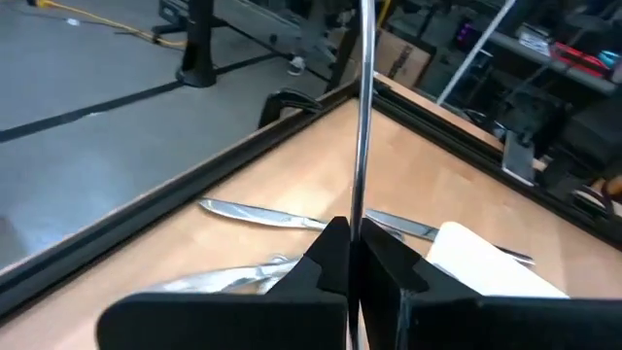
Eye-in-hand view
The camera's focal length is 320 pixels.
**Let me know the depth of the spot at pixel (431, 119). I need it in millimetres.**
roughly 584 mm

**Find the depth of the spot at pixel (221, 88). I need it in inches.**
roughly 84.2 in

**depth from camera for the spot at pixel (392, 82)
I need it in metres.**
roughly 0.711 m

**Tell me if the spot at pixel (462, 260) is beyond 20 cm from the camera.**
yes

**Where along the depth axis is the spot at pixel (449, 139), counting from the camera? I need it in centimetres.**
roughly 54.8 cm

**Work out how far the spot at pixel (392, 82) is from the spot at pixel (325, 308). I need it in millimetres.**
roughly 736 mm

